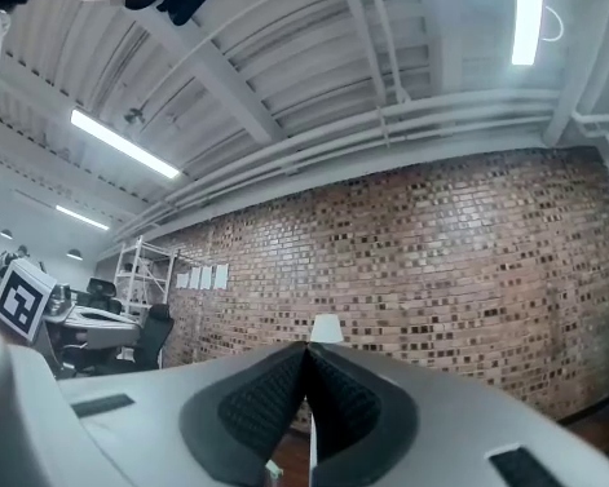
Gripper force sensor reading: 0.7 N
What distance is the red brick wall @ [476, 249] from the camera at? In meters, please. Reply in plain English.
Estimated at 1.09 metres.

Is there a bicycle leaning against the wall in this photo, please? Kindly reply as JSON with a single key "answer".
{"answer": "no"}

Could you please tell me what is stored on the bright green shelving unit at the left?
The shelving unit at the left is actually white rather than bright green, and I can't clearly make out what is on it.

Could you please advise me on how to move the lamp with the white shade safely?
Hold it by its stand or base rather than the shade, and keep it upright as you move it slowly.

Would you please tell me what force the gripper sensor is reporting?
0.7 N

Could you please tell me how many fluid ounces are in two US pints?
Two US pints equal 32 US fluid ounces.

